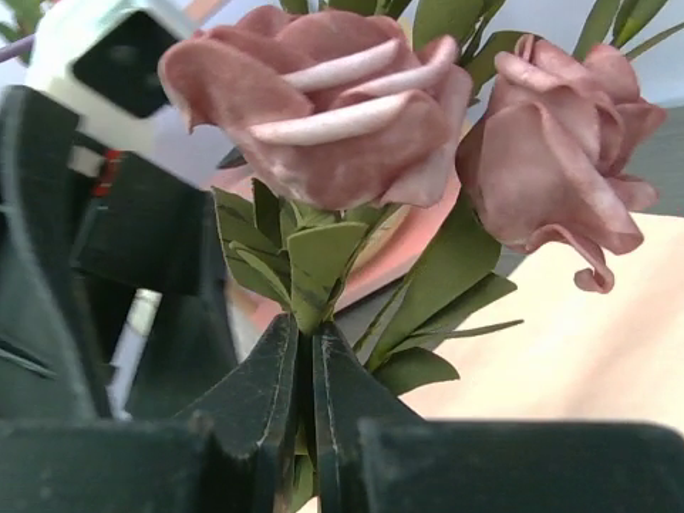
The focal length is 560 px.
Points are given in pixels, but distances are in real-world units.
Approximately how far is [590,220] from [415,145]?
2.05 inches

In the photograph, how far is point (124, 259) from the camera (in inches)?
8.39

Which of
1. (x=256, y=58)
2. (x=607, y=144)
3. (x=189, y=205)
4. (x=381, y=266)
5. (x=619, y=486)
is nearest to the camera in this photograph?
(x=619, y=486)

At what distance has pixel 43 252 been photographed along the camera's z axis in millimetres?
157

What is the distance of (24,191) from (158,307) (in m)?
0.079

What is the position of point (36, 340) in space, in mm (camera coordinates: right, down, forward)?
(-87, 24, 153)

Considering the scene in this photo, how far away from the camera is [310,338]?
0.434ft

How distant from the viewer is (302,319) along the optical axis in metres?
0.139

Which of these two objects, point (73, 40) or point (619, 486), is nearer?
point (619, 486)

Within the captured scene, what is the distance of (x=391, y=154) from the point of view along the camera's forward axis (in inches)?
4.67

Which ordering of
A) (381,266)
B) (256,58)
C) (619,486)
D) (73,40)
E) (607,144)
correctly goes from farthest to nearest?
(381,266) → (73,40) → (607,144) → (256,58) → (619,486)

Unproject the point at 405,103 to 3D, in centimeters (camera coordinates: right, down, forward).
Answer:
(1.3, -3.1, 11.3)

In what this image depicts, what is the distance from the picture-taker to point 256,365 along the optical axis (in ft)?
0.342

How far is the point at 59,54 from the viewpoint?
208 millimetres

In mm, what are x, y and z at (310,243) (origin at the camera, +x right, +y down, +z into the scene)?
(-8, -3, 134)

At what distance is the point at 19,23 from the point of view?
39.9 centimetres

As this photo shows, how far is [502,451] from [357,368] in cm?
7.1

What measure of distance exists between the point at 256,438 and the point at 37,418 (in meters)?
0.105

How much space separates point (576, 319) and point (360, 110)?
0.379 m

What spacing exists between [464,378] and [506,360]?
0.038 metres

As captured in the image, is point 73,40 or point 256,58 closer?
point 256,58

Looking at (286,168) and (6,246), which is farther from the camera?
(6,246)

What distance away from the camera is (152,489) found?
0.117 ft
